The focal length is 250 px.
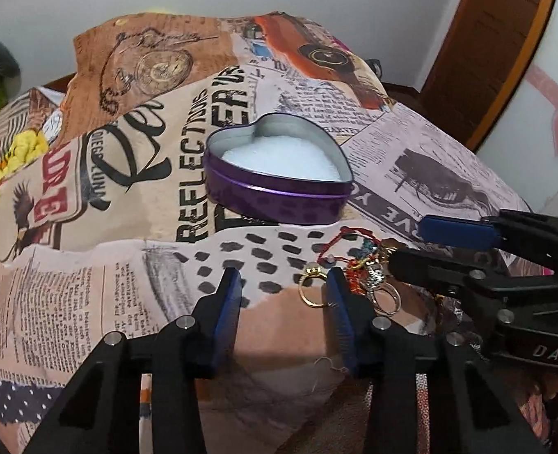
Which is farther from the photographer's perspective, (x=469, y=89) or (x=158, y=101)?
(x=469, y=89)

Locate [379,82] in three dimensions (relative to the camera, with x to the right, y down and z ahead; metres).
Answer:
(0.282, -0.401, 0.584)

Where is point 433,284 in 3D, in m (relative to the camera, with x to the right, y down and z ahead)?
(0.070, 0.027, 0.097)

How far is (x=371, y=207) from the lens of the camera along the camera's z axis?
0.615 feet

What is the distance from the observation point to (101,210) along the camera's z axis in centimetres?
17.1

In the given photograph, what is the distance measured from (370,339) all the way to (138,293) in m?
0.117

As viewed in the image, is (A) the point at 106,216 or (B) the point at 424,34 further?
(B) the point at 424,34

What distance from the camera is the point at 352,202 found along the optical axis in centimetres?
19.0

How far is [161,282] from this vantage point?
0.125 meters

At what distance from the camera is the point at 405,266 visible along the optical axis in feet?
0.377

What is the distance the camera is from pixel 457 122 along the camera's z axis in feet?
4.809

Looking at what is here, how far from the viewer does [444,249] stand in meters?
0.157

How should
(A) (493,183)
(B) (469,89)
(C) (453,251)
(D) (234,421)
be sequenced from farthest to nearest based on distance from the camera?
(B) (469,89) > (A) (493,183) > (C) (453,251) > (D) (234,421)

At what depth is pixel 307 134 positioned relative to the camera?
19.8 centimetres

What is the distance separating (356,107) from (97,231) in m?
0.323

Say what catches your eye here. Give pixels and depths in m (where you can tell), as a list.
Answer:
- gold ring [312,288]
- open purple heart-shaped tin [279,189]: 0.145 m
- red cord bracelet [345,238]
- wooden door [485,37]

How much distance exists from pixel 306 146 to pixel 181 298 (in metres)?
0.142

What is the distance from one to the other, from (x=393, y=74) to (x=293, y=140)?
208.8 cm
